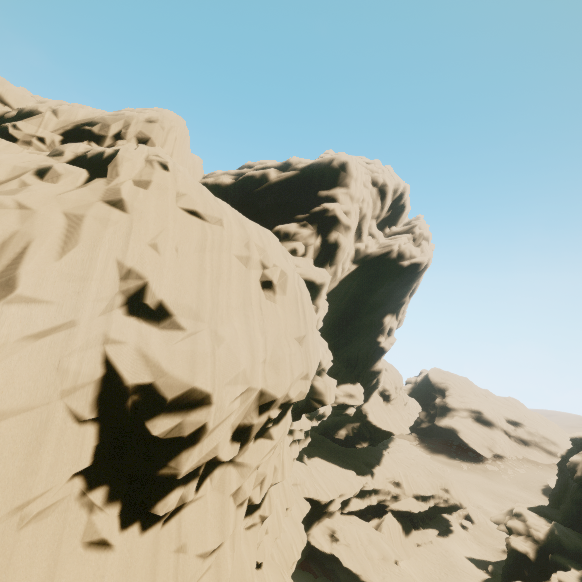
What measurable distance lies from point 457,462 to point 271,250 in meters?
86.9

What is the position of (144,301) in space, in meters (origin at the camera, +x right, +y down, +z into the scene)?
(-4.44, 0.31, 9.60)

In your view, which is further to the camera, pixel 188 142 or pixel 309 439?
pixel 309 439

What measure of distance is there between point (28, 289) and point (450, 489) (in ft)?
194

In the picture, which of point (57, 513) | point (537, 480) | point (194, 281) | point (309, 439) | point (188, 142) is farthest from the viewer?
point (537, 480)

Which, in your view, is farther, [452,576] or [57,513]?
[452,576]

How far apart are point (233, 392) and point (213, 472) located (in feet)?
9.92

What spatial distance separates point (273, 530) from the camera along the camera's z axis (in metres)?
16.9

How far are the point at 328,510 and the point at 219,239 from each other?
34683 millimetres

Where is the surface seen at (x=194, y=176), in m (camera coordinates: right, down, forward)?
(-9.29, -11.04, 30.58)

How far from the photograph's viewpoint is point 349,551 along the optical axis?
103ft

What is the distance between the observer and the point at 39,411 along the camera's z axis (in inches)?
288

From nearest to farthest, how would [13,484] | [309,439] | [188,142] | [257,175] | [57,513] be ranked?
[13,484], [57,513], [188,142], [257,175], [309,439]

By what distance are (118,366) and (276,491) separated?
10.6 metres

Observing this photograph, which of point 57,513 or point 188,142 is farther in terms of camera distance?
point 188,142

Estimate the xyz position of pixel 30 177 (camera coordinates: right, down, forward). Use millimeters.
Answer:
(-9478, -4138, 11414)

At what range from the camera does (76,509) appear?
7.76 metres

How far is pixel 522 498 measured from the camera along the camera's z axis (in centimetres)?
6373

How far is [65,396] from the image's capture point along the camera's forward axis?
26.0 ft

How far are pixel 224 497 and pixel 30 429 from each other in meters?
6.37

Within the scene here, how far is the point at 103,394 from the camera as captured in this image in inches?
338

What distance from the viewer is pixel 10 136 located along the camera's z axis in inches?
707

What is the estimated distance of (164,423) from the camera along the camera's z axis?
8.86 meters
